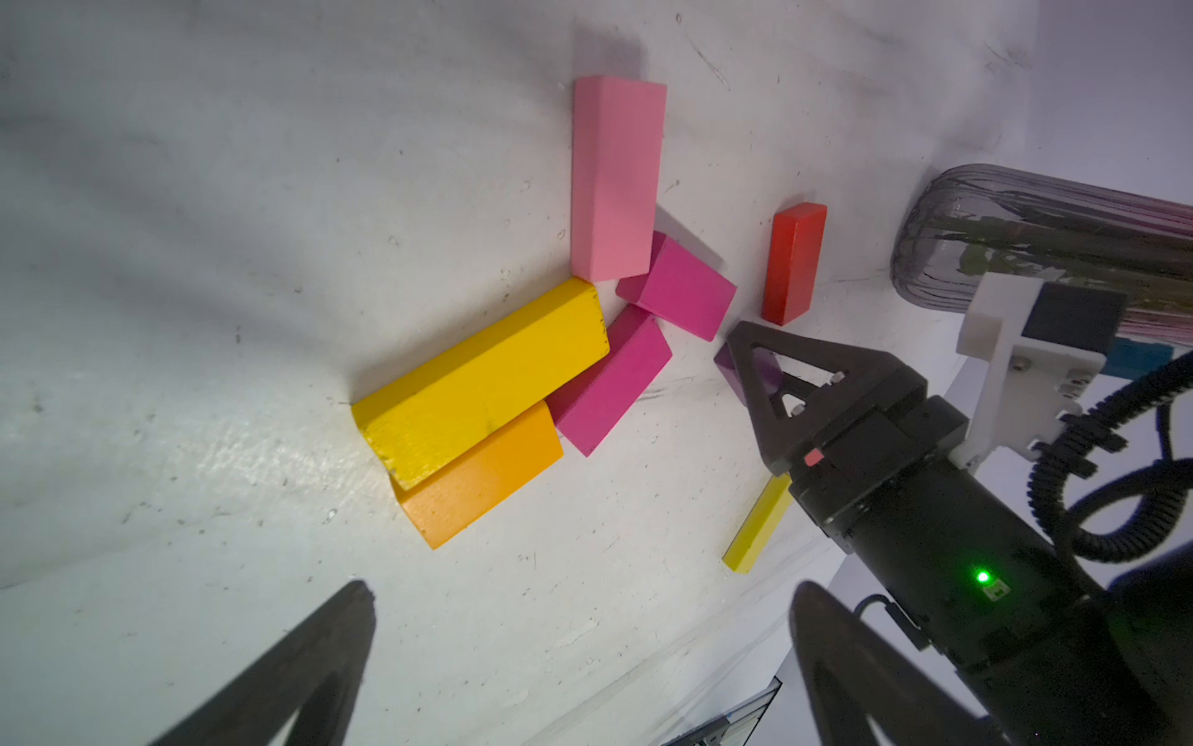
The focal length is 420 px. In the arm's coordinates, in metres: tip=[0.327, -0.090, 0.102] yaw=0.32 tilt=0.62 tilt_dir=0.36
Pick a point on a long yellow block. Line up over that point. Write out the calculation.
Long yellow block: pixel (479, 380)
Where the gripper would land: (470, 446)
Offset right in the picture ≈ 0.005 m
Offset up in the picture ≈ 0.022 m
Picture right, in the arm's axes = (cos(yaw), sin(yaw)) = (cos(0.32), sin(0.32)) = (0.949, 0.315)
Picture up, in the arm's axes = (-sin(yaw), cos(yaw)) = (-0.315, 0.949)
Move = offset right × picture right + offset up × picture up = 0.005 × (0.949, 0.315) + 0.022 × (-0.315, 0.949) = (-0.002, 0.022) m
Target = tip + move = (0.327, -0.090) + (-0.002, 0.022) = (0.325, -0.068) m
Distance to move = √((-0.002)² + 0.022²) = 0.022 m
Lined up before moving (within 0.02 m)? 0.022 ≥ 0.02, so no
